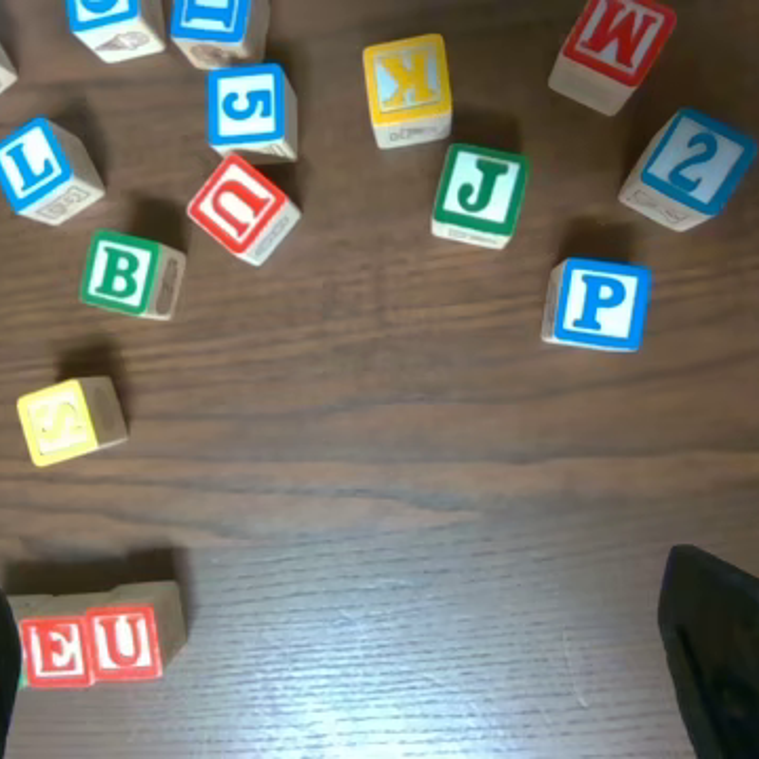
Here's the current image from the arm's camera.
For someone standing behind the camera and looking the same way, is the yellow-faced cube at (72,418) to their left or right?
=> left
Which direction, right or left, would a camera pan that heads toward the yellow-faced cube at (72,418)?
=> left
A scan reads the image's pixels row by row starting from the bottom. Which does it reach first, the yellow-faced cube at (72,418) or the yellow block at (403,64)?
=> the yellow-faced cube
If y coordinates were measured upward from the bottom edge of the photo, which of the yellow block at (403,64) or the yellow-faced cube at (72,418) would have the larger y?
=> the yellow block
